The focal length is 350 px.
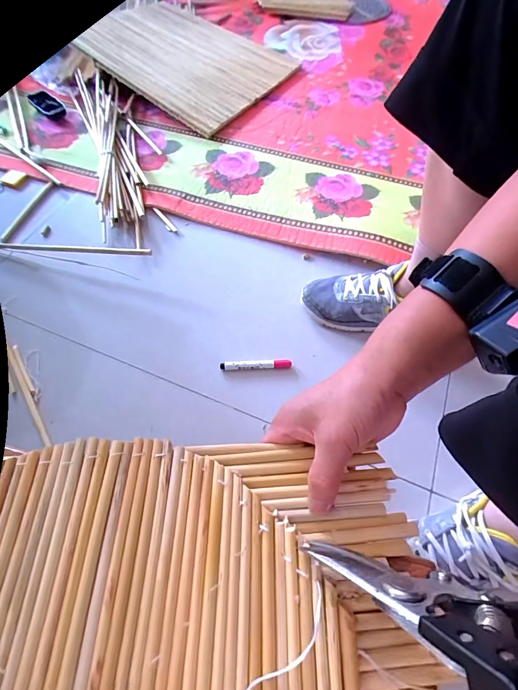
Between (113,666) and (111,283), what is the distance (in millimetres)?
537

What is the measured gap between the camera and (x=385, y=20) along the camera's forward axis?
1.135 metres

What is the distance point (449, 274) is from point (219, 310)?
0.422m

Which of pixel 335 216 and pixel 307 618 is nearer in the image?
pixel 307 618

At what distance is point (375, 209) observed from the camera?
0.718 m

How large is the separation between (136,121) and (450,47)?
776 mm

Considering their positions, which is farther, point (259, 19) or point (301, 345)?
point (259, 19)

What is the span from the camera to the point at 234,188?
29.29 inches

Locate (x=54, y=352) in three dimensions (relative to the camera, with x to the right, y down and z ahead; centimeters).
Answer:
(-32.2, 1.2, 55.8)

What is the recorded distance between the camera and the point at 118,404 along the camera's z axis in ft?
1.712

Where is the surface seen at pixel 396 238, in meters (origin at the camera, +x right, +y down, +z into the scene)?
(0.262, -0.203, 0.674)

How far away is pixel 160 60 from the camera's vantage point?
2.876ft

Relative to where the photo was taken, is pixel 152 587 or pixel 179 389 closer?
pixel 152 587

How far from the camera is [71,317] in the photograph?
1.923ft

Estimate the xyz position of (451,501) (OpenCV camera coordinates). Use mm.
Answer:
(255, 207, 469)

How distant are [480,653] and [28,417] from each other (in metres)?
0.543

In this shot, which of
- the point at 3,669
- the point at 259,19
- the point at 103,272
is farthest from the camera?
the point at 259,19

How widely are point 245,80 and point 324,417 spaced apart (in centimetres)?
97.7

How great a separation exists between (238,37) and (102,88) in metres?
0.417

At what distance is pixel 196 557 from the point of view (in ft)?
0.714

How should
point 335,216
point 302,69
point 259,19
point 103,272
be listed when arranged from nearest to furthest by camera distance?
1. point 103,272
2. point 335,216
3. point 302,69
4. point 259,19

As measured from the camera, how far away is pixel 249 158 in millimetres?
785

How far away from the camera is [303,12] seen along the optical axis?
1066mm
